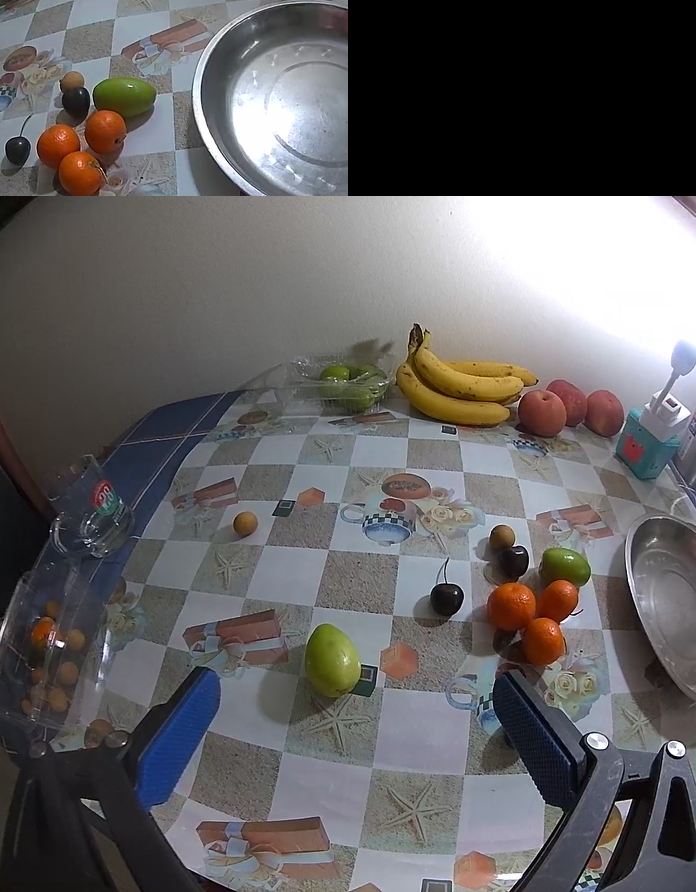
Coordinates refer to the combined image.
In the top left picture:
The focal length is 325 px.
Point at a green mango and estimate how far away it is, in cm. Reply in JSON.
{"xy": [123, 96], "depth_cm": 27.5}
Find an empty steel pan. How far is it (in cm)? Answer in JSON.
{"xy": [320, 111], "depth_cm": 28.3}
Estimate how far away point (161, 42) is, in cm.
34.1
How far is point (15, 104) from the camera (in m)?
0.32
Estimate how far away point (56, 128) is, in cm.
26.2
